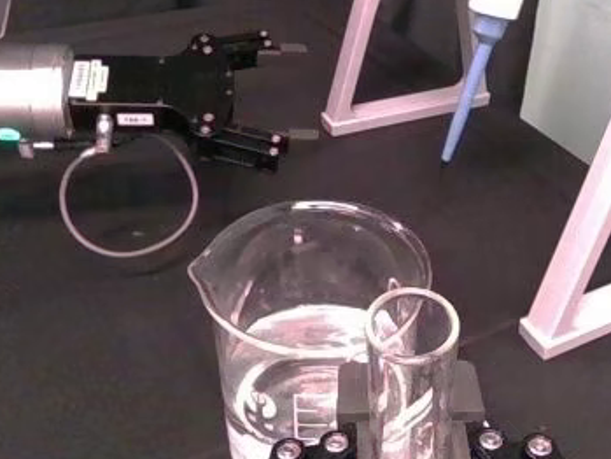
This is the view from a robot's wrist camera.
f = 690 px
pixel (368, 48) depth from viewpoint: 74.5 cm.
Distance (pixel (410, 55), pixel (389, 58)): 2.6 cm.
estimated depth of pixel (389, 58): 72.1 cm.
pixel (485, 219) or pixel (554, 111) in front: Pixel (485, 219).
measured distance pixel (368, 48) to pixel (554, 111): 37.0 cm.
